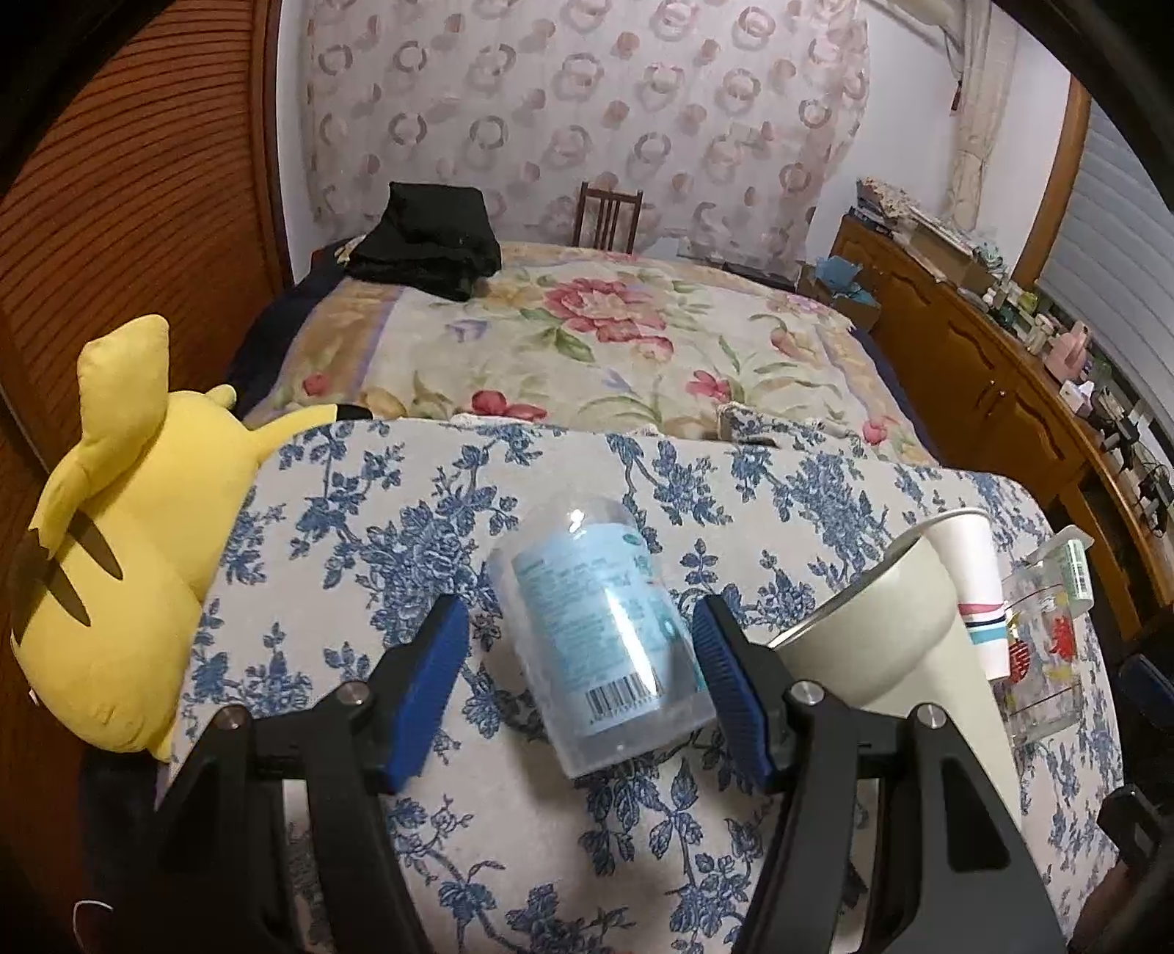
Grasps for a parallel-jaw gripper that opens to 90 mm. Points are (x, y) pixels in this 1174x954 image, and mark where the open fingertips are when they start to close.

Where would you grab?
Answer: [[467, 658], [697, 643]]

